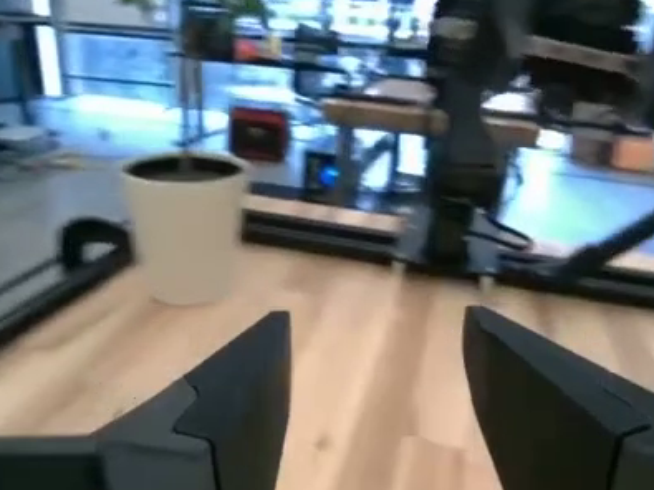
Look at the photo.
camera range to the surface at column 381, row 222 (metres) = 0.819
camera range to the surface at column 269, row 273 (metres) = 0.657
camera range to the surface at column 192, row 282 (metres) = 0.562
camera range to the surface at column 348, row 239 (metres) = 0.729
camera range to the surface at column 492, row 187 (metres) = 0.633
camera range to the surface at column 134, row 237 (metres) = 0.557
